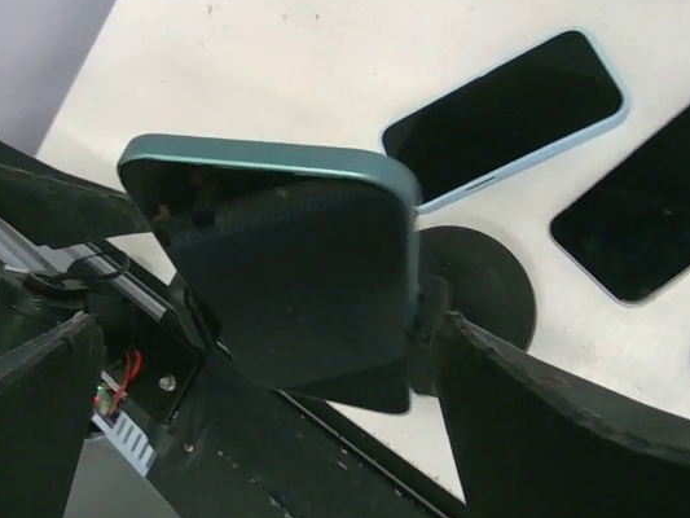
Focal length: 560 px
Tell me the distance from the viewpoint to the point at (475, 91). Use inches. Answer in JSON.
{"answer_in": 15.9}

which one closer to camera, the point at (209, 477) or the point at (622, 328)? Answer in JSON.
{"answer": "point at (622, 328)"}

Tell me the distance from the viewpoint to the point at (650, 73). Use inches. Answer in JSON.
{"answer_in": 14.5}

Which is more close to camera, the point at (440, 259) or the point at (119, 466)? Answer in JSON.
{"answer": "point at (440, 259)"}

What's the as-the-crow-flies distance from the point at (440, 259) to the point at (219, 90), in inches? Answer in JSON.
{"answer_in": 11.1}

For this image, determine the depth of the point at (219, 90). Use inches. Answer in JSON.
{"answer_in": 20.6}

